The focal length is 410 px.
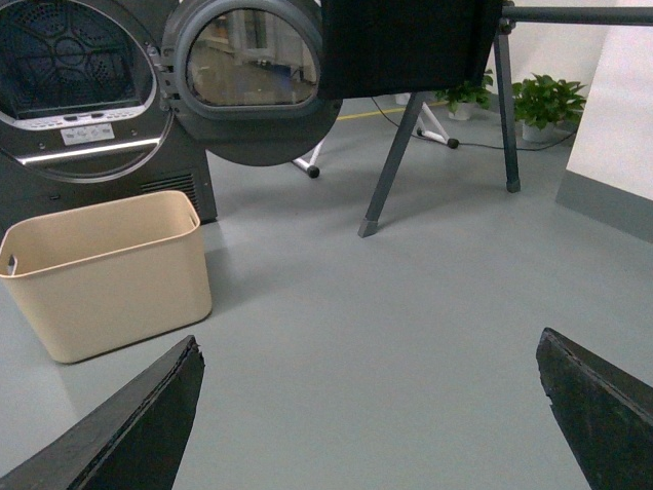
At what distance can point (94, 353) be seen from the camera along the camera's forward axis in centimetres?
84.6

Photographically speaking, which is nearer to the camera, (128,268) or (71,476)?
(71,476)

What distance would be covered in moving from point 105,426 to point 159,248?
0.809 m

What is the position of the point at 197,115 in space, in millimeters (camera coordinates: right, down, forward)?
(-331, -333, 1053)

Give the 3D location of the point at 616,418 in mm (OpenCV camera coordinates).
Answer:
(54, 32, 75)

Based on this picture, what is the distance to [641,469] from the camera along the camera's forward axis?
0.070 metres

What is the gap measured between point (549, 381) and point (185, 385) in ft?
0.271

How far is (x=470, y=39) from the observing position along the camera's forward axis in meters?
1.121

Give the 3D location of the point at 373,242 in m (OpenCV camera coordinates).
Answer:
(0.142, -0.006, 1.243)

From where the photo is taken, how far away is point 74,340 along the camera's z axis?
2.669 feet

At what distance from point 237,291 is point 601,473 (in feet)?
3.302

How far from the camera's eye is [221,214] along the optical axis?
1432mm

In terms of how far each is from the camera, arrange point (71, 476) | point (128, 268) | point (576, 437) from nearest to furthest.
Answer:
point (71, 476) < point (576, 437) < point (128, 268)

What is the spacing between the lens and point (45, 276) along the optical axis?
0.736 meters

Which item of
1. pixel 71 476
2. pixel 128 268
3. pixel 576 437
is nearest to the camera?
pixel 71 476

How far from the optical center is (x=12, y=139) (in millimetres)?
967

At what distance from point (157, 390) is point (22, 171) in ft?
3.846

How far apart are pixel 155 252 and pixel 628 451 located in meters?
0.847

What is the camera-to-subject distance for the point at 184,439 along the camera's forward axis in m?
0.089

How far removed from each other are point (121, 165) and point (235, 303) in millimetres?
478

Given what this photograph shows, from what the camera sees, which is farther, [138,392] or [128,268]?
[128,268]

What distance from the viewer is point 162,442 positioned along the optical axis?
0.080 metres

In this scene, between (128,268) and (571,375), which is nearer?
(571,375)
